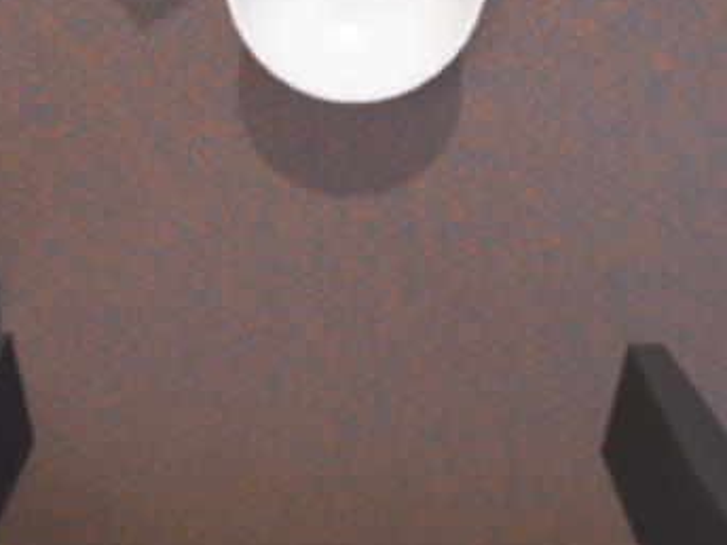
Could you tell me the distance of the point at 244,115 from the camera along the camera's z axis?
0.397 m

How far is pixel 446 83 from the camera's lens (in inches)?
15.27

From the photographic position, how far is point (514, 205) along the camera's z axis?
1.399 feet

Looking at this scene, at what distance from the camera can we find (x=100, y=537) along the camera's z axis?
575 mm

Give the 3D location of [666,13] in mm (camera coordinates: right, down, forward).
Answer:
(145, -124, 369)

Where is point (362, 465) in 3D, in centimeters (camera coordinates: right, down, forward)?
(-0.2, 12.6, 53.4)

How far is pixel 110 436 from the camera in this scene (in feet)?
1.709

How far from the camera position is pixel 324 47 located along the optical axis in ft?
1.194

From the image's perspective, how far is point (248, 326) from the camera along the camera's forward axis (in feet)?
1.547

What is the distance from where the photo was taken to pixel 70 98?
391mm

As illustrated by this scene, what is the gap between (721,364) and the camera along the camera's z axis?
48.5 cm
